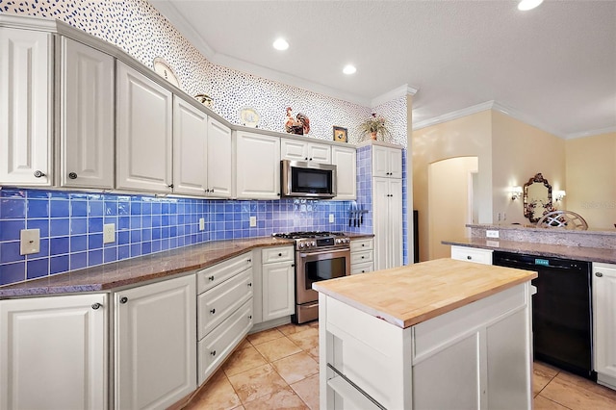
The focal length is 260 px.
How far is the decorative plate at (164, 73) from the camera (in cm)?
224.6
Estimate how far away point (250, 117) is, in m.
3.22
